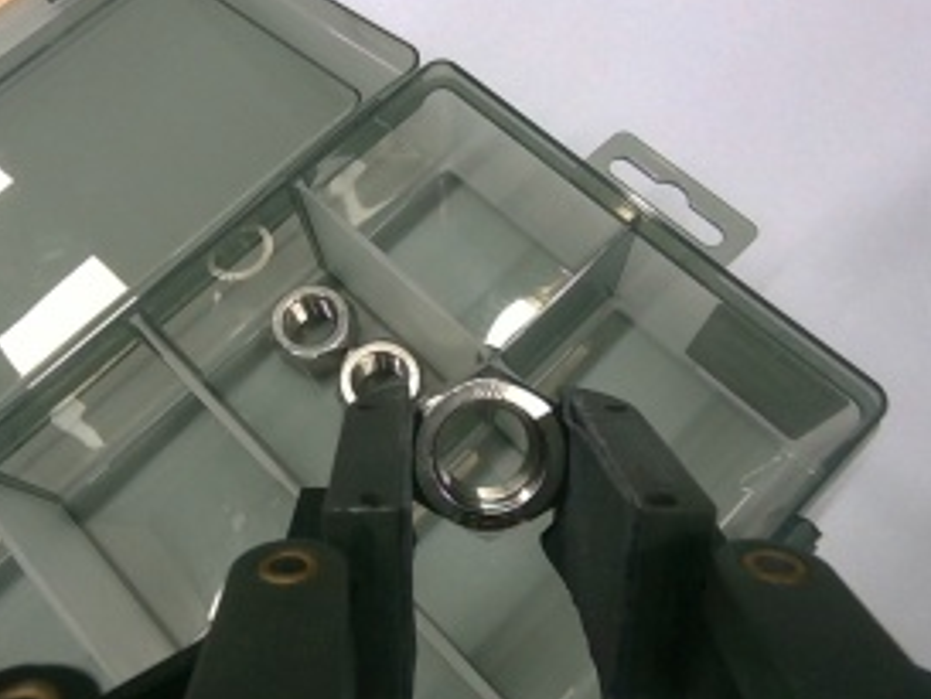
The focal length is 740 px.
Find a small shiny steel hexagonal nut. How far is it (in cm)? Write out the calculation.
Position in the image: (312, 329)
Edges: (313, 288), (313, 373)
Span in pixels = 373 − 288 = 85 px
Physical span ≈ 2.2 cm
Distance = focal length × physical span ÷ span in pixels = 740 × 2.2 ÷ 85 = 19.2 cm
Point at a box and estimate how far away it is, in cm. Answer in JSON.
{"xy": [18, 424], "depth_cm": 16.3}
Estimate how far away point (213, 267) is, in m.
0.174
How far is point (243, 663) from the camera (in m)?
0.050
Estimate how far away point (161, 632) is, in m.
0.179
